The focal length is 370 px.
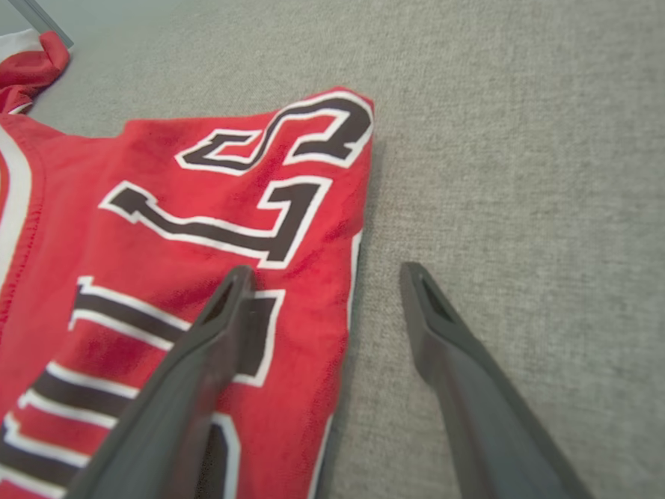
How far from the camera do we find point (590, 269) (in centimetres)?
8.7

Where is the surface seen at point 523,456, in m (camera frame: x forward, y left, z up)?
(0.060, -0.031, -0.033)

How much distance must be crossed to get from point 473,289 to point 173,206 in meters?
0.089

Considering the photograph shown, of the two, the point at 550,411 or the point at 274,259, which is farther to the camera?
the point at 274,259

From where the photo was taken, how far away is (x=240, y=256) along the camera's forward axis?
4.10 inches

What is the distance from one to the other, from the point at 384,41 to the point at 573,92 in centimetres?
8.0

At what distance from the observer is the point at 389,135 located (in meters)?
0.128

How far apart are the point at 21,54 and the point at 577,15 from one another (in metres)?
0.437

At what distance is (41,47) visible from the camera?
347mm

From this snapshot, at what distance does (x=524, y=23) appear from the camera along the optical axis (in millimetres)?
132

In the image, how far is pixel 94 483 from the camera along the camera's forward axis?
5.1 centimetres

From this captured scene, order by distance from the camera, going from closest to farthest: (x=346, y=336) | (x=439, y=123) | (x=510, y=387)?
(x=510, y=387), (x=346, y=336), (x=439, y=123)

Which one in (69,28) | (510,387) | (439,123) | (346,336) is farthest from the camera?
(69,28)

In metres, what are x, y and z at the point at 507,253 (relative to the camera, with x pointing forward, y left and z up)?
(0.095, -0.044, -0.001)

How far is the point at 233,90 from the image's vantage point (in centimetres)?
18.3

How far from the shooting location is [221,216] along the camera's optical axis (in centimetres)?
10.9

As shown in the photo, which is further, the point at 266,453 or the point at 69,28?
the point at 69,28

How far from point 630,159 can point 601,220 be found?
0.064 feet

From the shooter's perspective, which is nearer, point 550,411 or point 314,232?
point 550,411

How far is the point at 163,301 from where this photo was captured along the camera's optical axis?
0.096m

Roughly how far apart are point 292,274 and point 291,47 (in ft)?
0.453

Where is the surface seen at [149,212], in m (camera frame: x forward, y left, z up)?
(0.108, 0.055, 0.011)

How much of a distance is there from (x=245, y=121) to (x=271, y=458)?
105 millimetres
